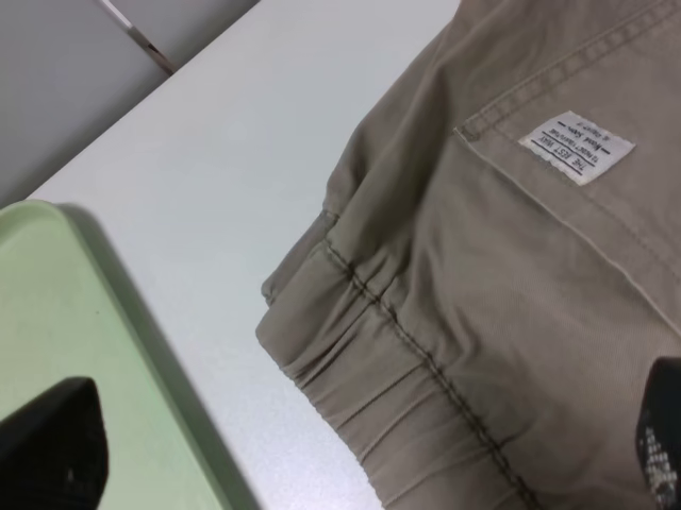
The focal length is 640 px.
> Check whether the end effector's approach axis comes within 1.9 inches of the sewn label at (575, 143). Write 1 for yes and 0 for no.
0
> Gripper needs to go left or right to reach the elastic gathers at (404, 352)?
right
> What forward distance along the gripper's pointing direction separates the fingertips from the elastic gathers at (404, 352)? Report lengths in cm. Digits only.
8.9
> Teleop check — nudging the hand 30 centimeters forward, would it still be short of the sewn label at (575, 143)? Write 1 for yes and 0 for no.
0
